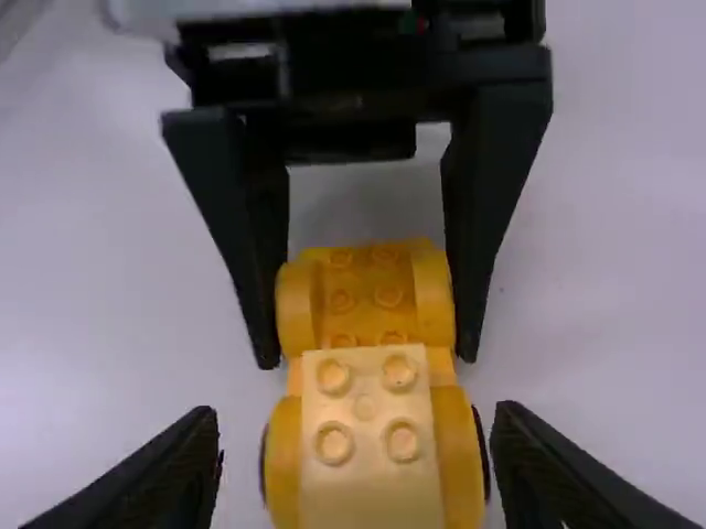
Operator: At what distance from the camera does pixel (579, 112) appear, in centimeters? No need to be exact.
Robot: Approximately 21 centimeters.
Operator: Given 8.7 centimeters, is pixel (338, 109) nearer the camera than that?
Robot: no
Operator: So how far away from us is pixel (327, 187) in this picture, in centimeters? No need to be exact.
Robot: Somewhere near 20 centimeters.
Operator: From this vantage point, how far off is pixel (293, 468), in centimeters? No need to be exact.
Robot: Pixel (293, 468) sits about 11 centimeters away.
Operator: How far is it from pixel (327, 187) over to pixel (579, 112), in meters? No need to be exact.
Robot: Around 0.13 meters, point to point.
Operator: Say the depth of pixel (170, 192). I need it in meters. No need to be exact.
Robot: 0.21 meters.
